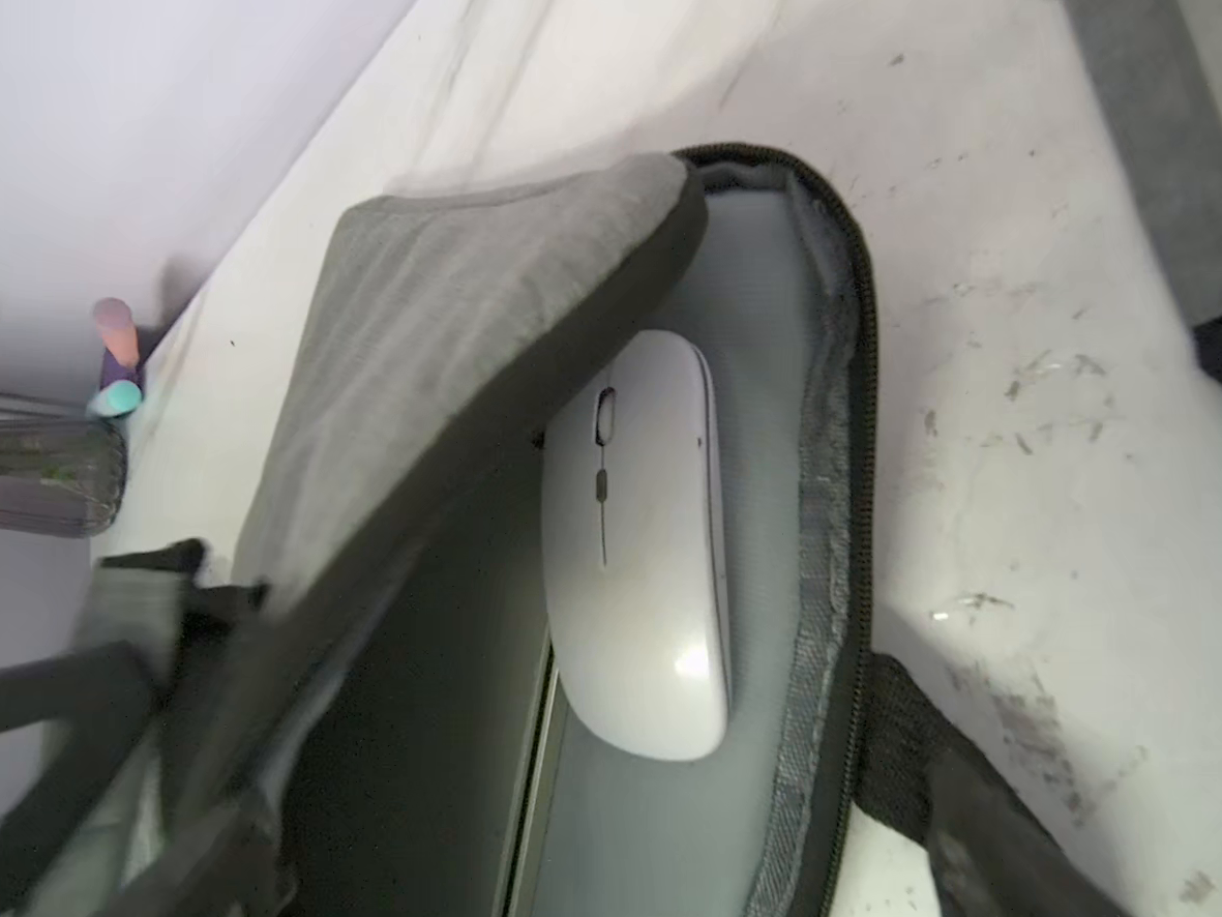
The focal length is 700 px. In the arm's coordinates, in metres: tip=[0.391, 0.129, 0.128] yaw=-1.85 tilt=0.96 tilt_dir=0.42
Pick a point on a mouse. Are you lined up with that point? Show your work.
Mouse: at (636, 579)
Going straight down, the gripper lands at: (889, 730)
Gap right in the image ≈ -0.054 m
Gap up in the image ≈ 0.033 m
Image right, in the arm's axes = (cos(yaw), sin(yaw)) = (cos(-1.85), sin(-1.85)) = (-0.276, -0.961)
Image up, in the arm's axes = (-sin(yaw), cos(yaw)) = (0.961, -0.276)
Move = gap right × image right + gap up × image up = -0.054 × (-0.276, -0.961) + 0.033 × (0.961, -0.276) = (0.047, 0.043) m
Goal = tip + move = (0.391, 0.129) + (0.047, 0.043) = (0.438, 0.172) m
Length of the move = √(0.047² + 0.043²) = 0.064 m
Lined up (within 0.02 m)? 0.064 ≥ 0.02, so no
